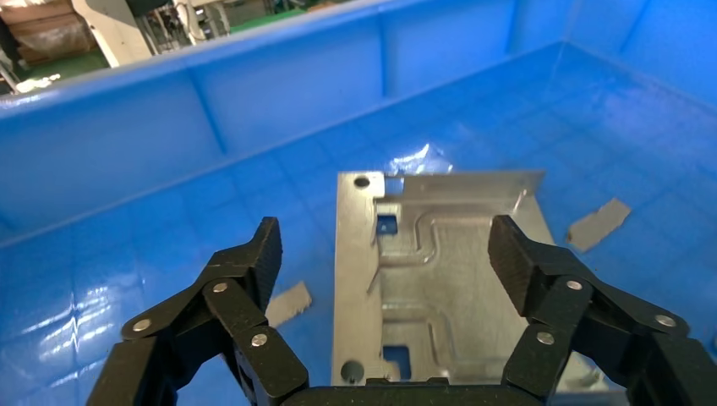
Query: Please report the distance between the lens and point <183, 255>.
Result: It's roughly 0.362 meters from the lens.
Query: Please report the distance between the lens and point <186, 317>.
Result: It's roughly 0.105 meters from the lens.
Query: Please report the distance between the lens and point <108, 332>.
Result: It's roughly 0.309 meters from the lens.
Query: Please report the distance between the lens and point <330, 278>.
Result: It's roughly 0.333 meters from the lens.
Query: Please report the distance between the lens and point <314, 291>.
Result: It's roughly 0.325 meters from the lens.
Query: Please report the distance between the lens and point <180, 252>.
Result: It's roughly 0.364 meters from the lens.
